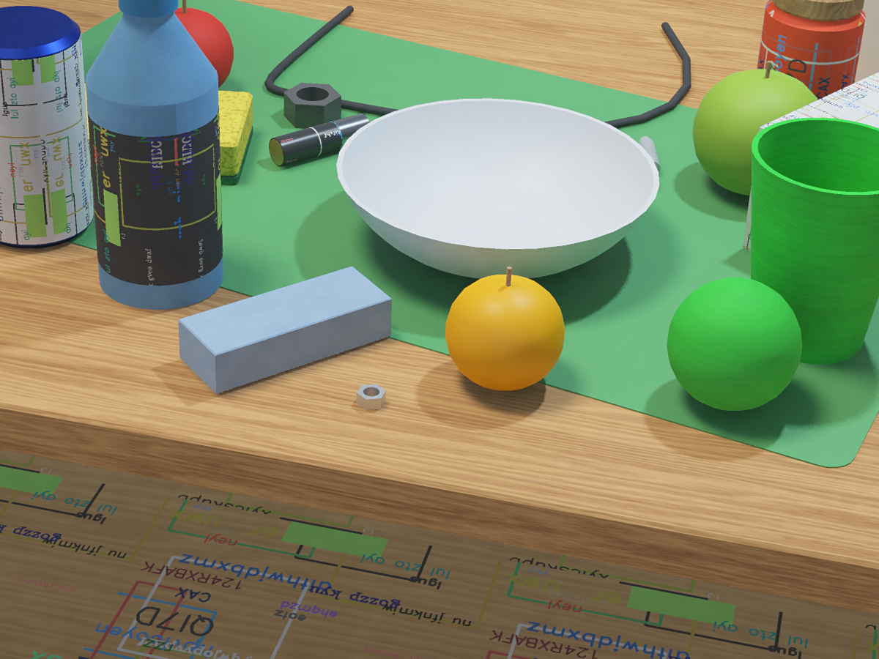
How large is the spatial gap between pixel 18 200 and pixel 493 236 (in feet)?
0.878

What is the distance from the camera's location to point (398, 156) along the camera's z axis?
1113mm

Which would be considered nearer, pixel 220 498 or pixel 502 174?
pixel 502 174

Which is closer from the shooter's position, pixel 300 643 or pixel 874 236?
pixel 874 236

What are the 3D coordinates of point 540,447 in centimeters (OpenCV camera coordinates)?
(5.0, 5.7, 91.8)

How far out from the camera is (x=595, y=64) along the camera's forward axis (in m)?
1.302

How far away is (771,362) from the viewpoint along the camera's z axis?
0.911 metres

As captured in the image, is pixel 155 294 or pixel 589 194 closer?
pixel 155 294

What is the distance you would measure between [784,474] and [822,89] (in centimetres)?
35.3

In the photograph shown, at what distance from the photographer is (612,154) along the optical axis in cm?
110.6

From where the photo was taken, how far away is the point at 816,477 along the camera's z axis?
90.6cm

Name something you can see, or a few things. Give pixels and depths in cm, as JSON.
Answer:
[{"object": "nut", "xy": [371, 397], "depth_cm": 93.7}, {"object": "cup", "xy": [819, 228], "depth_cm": 93.5}]

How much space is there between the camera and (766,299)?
91.8 centimetres

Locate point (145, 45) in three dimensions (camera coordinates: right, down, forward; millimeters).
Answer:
(-148, -143, 944)

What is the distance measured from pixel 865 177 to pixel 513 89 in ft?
1.078

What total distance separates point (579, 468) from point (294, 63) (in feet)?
1.579

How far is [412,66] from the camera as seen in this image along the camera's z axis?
50.61 inches

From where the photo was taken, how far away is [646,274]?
1060 millimetres
